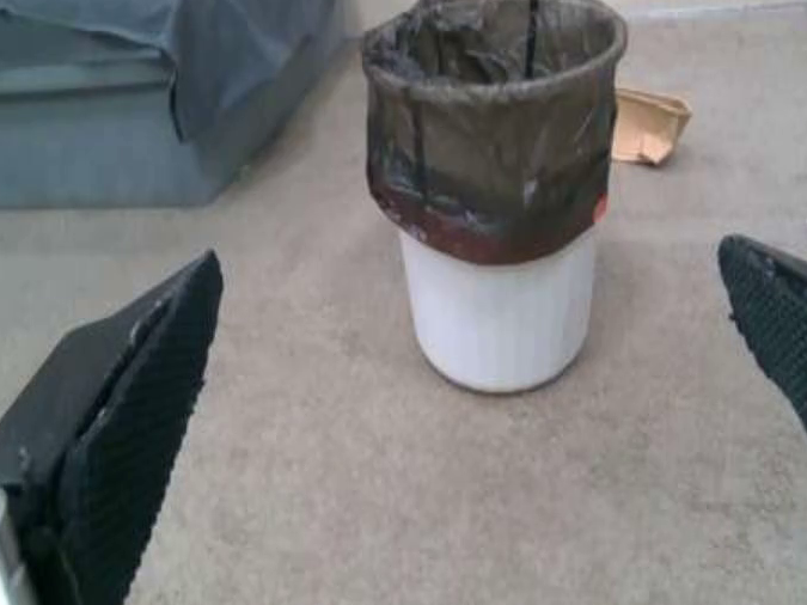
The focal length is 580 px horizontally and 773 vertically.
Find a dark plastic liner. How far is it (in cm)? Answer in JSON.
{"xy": [521, 120], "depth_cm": 42.0}
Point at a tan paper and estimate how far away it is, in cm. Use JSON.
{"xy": [653, 120], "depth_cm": 90.9}
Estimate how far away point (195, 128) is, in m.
0.905
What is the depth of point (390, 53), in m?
0.559
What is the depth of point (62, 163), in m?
1.040
